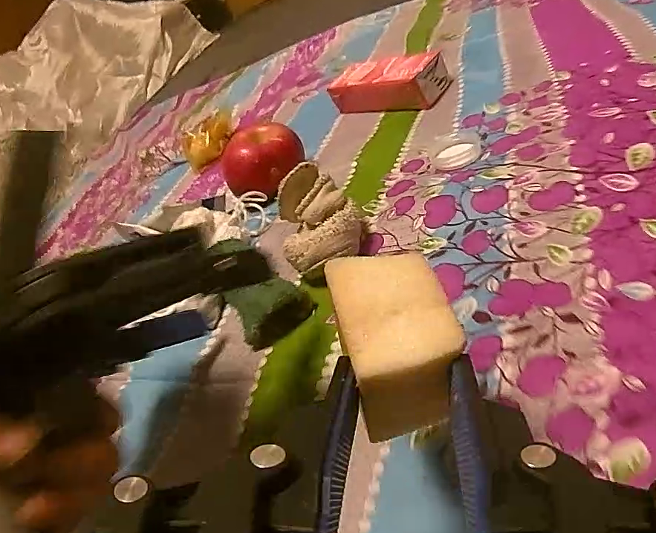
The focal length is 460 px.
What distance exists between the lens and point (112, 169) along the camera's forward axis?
86.2 centimetres

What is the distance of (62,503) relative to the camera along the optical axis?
14.0 cm

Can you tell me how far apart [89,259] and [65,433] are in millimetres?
71

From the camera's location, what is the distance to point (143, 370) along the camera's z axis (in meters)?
0.32

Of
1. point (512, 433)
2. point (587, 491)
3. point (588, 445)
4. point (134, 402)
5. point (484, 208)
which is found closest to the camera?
point (587, 491)

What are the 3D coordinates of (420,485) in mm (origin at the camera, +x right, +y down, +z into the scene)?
(35, 90, 169)

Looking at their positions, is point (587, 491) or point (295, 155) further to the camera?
point (295, 155)

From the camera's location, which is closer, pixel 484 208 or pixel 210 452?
pixel 210 452

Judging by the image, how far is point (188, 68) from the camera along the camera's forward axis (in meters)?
1.38

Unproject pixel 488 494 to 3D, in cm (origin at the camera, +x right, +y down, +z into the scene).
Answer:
(2.5, 3.9, 6.6)

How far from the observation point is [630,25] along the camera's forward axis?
342mm

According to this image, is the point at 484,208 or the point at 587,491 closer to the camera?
the point at 587,491

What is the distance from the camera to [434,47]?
53.0 centimetres

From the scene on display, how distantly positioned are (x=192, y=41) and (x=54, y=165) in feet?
5.41

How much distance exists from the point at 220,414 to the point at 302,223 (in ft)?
0.43

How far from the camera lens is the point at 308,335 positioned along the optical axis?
0.874 feet

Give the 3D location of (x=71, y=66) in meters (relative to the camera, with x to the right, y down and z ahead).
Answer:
(-1.022, -0.741, 1.438)

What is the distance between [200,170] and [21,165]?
0.42 metres

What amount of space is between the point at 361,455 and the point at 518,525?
0.14 m

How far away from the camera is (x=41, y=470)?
0.460ft

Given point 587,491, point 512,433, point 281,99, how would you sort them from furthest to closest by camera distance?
point 281,99, point 512,433, point 587,491

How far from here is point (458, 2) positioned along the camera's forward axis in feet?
2.19

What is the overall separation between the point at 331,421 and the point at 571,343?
0.443 ft
